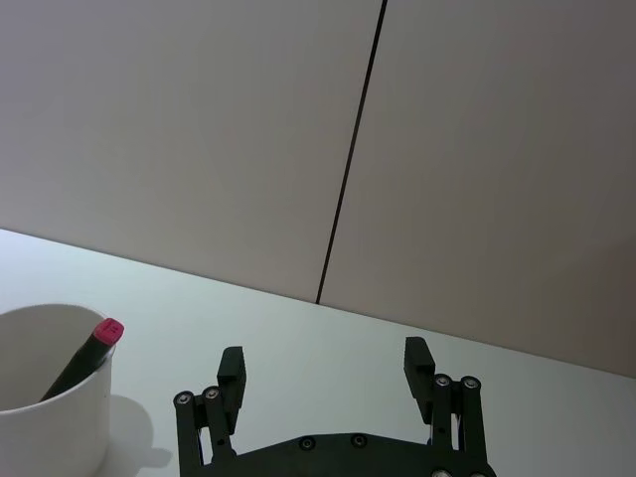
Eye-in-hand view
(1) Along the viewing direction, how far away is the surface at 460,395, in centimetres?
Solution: 14.6 cm
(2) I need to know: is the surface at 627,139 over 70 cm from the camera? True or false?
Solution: false
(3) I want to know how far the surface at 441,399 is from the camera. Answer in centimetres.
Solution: 14.3 cm
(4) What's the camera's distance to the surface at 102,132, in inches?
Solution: 16.8 in
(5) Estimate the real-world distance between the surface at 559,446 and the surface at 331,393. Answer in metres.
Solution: 0.228 m
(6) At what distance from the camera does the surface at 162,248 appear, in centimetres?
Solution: 48.5 cm
